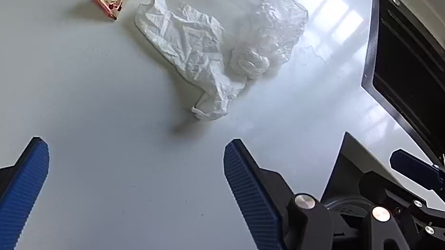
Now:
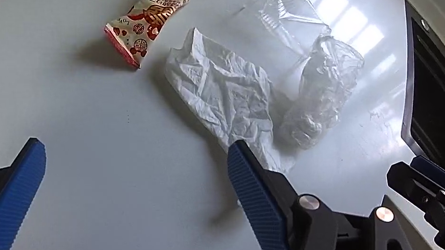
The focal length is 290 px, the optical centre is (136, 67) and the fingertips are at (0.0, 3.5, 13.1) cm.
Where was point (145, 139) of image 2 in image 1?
[119, 67]
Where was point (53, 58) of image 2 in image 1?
[48, 17]
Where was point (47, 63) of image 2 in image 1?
[45, 19]
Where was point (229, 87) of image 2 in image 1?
[186, 30]
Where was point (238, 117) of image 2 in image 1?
[194, 51]
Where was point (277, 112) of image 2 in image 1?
[227, 50]
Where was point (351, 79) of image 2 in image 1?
[296, 27]
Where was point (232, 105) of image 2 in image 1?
[188, 43]
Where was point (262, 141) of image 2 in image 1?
[212, 66]
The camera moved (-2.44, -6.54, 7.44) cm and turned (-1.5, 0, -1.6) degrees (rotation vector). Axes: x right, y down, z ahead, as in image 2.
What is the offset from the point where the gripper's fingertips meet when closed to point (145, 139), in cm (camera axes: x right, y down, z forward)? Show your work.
Match in image 1: (119, 67)
Lens distortion: small
Without the rotation = (119, 67) rotated by (1.5, 0, 1.6) degrees = (119, 59)
Disparity in y = 59 − 139 = -80 px
Pixels from centre = 59 − 67 = -8 px
Depth = (focal length × move down − pixels from centre × move ahead) ÷ disparity = (290 × (-6.54) − (-8) × 7.44) ÷ (-80) = (-1896.6 − (-59.52)) ÷ (-80) = -1837.08 ÷ (-80) = 23.0 cm
Right of the camera ≈ 0.7 cm
Down from the camera ≈ 5.9 cm
Offset = (right, down, depth) − fingertips = (0.7, 5.9, 23.0) − (0.0, 3.5, 13.1) = (0.7, 2.4, 9.9) cm
Would the fingertips close on that exact spot? no
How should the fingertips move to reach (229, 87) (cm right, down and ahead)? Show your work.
Match in image 1: (186, 30)
Lens distortion: small
Without the rotation = (186, 30) rotated by (1.5, 0, 1.6) degrees = (187, 24)
Disparity in y = 24 − 87 = -63 px
Pixels from centre = 24 − 67 = -43 px
Depth = (focal length × move down − pixels from centre × move ahead) ÷ disparity = (290 × (-6.54) − (-43) × 7.44) ÷ (-63) = (-1896.6 − (-319.92)) ÷ (-63) = -1576.68 ÷ (-63) = 25.0 cm
Right of the camera ≈ 8.4 cm
Down from the camera ≈ 1.9 cm
Offset = (right, down, depth) − fingertips = (8.4, 1.9, 25.0) − (0.0, 3.5, 13.1) = (8.4, -1.6, 11.9) cm
Would the fingertips close on that exact spot? no
